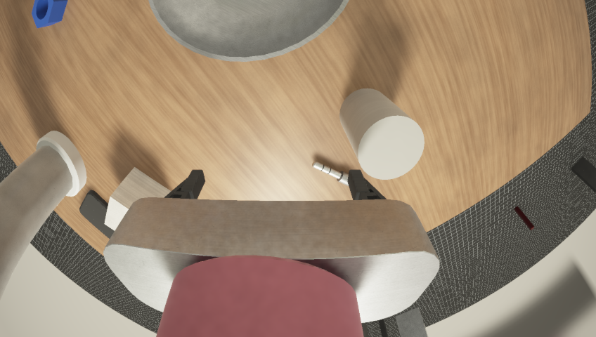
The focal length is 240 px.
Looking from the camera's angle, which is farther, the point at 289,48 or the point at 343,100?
the point at 343,100

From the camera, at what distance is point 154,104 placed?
0.621 ft

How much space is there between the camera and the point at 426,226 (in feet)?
0.936

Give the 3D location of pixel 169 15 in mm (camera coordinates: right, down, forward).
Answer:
(-86, -102, 124)

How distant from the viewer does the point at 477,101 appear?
0.193m

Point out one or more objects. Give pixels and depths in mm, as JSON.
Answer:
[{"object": "cylinder", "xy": [381, 134], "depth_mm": 141}, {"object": "plug", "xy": [329, 170], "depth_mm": 223}, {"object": "block", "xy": [131, 193], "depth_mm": 201}]

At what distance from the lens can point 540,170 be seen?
4.642 feet

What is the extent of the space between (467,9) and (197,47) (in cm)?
22.4

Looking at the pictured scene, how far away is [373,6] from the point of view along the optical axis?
152 mm

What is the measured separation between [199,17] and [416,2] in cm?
16.7

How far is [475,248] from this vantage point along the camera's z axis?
6.265 feet

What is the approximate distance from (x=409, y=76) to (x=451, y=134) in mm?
82

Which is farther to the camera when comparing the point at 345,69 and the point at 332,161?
the point at 332,161

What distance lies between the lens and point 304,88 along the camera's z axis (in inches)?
7.45

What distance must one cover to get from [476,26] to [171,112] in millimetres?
290

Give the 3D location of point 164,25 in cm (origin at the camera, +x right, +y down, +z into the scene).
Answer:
(-8.6, -9.2, 12.2)

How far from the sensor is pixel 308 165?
0.751 ft

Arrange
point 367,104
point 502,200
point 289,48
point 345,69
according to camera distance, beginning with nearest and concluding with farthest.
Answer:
point 289,48, point 367,104, point 345,69, point 502,200
